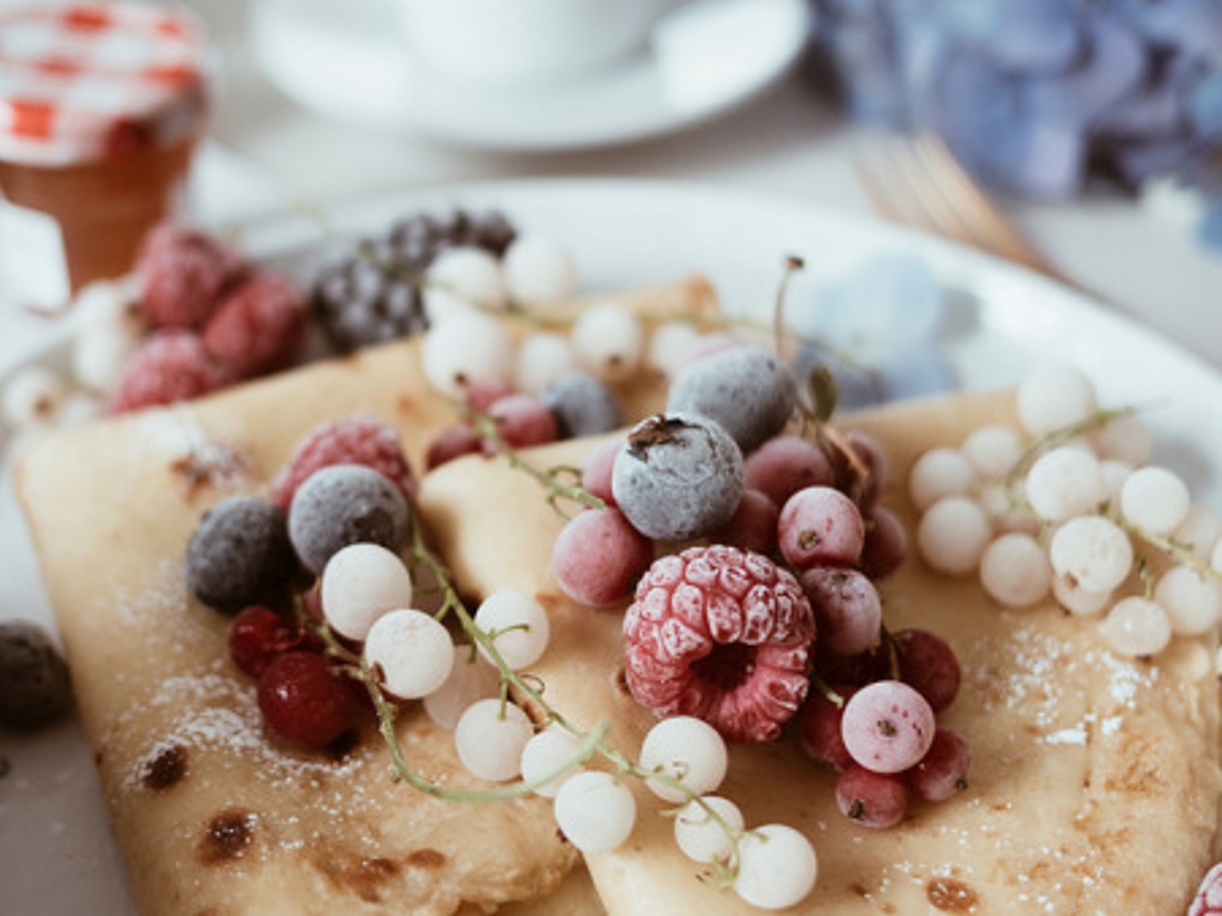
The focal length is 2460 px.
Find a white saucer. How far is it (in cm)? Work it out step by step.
Position in the image: (567, 115)
Edges: (269, 71), (795, 55)
Span in pixels = sqrt((795 - 269)**2 + (71 - 55)**2) = 526 px
Real span ~ 10.1 cm
Depth = focal length * real span / span in pixels = 2460 * 10.1 / 526 = 47.2 cm
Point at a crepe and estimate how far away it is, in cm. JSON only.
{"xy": [261, 822], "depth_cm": 31.6}
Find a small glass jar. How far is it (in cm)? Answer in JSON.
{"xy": [77, 134], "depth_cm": 41.0}
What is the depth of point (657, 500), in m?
0.315
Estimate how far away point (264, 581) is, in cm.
33.8
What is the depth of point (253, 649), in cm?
33.1
